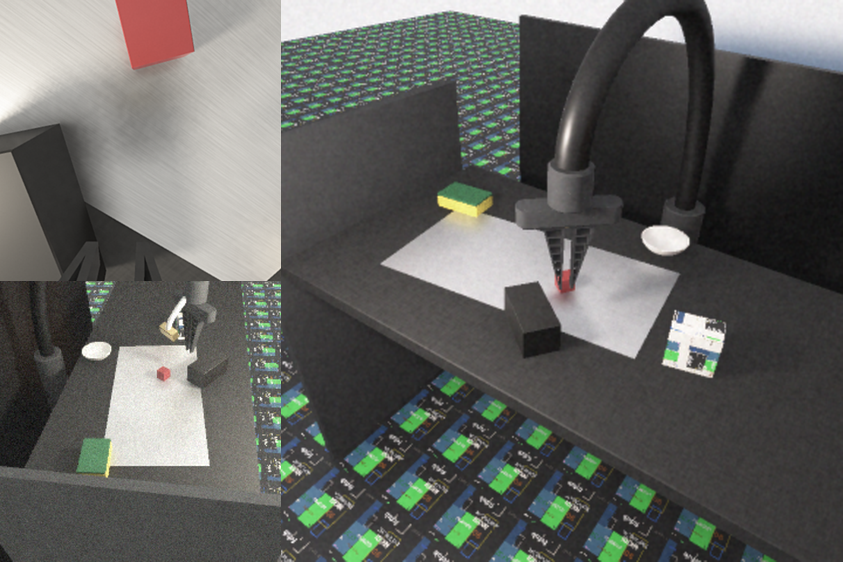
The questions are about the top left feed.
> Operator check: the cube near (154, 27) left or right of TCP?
Right.
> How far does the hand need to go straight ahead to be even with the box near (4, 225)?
About 1.2 centimetres.
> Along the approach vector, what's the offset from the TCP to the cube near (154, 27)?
About 4.2 centimetres.
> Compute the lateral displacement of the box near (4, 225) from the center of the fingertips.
4.8 centimetres left.
